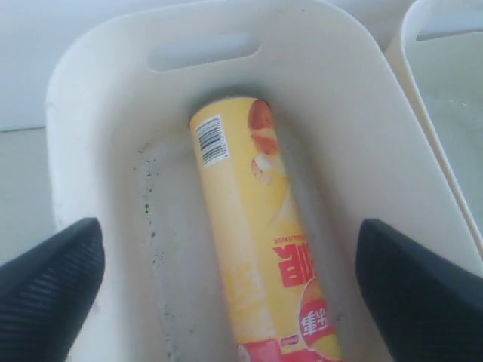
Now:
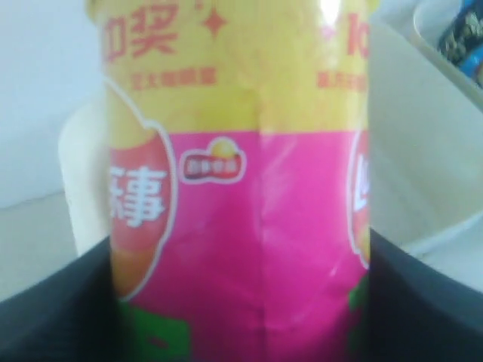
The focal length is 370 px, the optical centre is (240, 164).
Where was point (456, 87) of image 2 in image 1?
out of view
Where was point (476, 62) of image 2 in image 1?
out of view
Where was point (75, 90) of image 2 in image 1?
out of view
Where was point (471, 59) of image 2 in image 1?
out of view
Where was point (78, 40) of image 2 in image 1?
out of view
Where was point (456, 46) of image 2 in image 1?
out of view
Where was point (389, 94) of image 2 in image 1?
out of view
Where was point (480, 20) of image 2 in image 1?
out of view
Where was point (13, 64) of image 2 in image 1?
out of view
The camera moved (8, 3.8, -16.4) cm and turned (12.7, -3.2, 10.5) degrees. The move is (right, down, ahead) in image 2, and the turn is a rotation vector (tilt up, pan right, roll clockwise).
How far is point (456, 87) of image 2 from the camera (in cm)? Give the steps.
Same point in image 1: out of view, so can't triangulate
Estimated depth ≈ 37.1 cm
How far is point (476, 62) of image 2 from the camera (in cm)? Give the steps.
Same point in image 1: out of view, so can't triangulate
Estimated depth ≈ 36.6 cm
